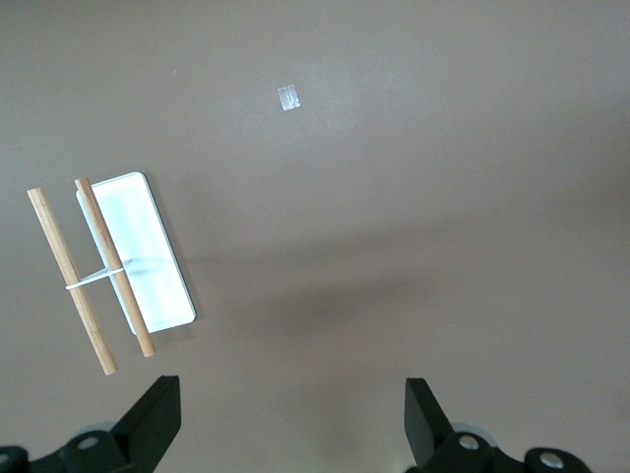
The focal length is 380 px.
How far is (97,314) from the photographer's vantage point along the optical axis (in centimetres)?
60.8

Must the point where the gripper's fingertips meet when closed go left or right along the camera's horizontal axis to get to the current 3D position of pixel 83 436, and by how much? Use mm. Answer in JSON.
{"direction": "left", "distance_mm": 55}

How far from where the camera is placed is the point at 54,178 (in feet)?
1.860

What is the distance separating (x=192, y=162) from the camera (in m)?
0.554

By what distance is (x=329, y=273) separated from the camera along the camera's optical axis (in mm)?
580

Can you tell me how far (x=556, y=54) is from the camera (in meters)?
0.506

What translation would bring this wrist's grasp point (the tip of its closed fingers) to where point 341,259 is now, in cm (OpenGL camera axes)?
(4.5, 3.4, -41.0)

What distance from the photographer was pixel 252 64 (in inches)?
20.62

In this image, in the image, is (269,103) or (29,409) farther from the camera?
(29,409)

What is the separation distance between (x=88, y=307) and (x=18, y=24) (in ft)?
1.337

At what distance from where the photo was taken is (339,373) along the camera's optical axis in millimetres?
613

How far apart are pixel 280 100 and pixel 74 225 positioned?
1.204 ft

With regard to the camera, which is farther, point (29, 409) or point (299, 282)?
point (29, 409)

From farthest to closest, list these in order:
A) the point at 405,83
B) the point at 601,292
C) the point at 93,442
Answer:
the point at 601,292 → the point at 405,83 → the point at 93,442

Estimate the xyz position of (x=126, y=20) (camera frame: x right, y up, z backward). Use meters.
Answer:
(-0.263, 0.302, -0.518)

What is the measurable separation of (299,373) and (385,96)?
442 millimetres

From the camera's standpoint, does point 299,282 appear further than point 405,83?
Yes

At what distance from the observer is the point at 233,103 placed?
53.5 centimetres

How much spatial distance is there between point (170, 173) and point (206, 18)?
0.717 feet

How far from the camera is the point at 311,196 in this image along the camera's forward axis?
557 millimetres

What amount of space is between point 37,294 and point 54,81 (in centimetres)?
32.7

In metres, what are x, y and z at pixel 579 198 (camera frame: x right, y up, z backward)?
(0.375, 0.061, -0.542)

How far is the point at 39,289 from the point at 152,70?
38.6 centimetres

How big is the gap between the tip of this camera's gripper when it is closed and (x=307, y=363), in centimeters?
46.6

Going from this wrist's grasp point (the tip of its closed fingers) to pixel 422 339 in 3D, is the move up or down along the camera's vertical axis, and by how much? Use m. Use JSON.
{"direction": "down", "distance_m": 0.092}

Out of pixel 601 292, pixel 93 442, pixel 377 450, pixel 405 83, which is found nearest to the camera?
pixel 93 442

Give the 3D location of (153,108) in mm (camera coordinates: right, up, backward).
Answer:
(-235, 188, -541)
